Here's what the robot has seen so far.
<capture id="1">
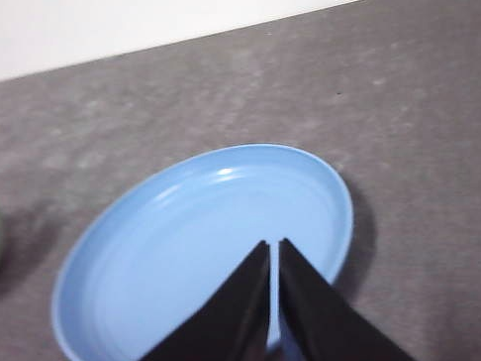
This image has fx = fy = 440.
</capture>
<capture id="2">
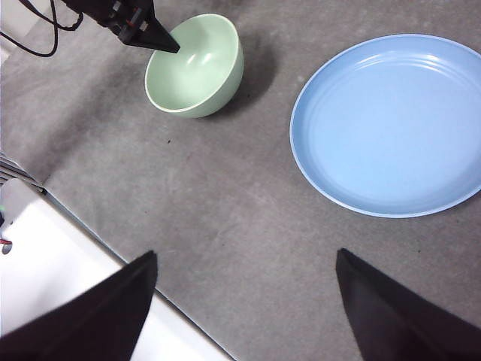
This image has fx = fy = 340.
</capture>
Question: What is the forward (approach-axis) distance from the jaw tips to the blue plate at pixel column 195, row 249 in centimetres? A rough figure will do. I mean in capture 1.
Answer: Estimated 17 centimetres.

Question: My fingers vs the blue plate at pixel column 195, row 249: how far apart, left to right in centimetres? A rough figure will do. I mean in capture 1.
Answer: 6 centimetres left, more or less.

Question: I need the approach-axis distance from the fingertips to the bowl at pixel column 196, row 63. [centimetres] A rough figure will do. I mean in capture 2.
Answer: Something like 39 centimetres.

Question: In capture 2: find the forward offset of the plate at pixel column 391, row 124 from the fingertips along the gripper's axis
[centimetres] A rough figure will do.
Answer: That'd be 24 centimetres.

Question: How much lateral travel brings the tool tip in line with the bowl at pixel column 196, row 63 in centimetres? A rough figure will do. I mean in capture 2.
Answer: 7 centimetres left to line up with the bowl at pixel column 196, row 63.

